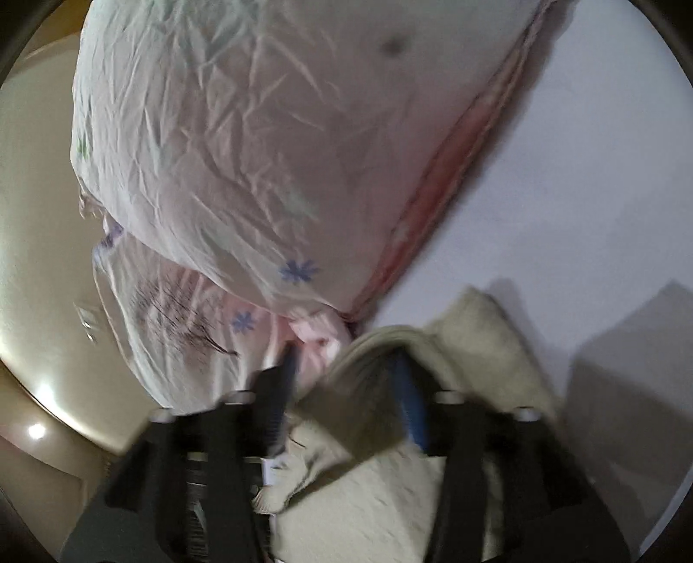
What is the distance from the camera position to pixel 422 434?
0.07 meters

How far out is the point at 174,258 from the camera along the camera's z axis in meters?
0.18

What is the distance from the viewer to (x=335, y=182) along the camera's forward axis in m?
0.12

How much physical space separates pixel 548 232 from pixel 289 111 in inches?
4.61

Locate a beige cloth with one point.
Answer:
[390,477]

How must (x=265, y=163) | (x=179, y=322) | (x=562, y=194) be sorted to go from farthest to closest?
(x=179, y=322), (x=265, y=163), (x=562, y=194)

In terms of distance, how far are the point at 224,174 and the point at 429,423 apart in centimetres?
13.0

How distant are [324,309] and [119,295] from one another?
0.25 m

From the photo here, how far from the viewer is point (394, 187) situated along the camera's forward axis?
13.0cm

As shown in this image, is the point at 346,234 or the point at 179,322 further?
the point at 179,322

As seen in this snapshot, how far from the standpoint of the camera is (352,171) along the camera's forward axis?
11.8 cm

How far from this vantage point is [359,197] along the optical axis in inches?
5.10

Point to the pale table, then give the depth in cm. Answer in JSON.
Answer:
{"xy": [563, 195], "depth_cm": 7.5}

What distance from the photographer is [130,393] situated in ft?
2.09

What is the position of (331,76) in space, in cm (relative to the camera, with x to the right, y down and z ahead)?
(-0.5, -8.4, 8.1)

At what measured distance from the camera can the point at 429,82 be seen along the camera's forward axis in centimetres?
8.8

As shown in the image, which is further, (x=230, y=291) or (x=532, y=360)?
(x=230, y=291)

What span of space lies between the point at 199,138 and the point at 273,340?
0.661 ft

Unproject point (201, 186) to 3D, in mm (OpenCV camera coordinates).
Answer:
(-71, -50, 111)
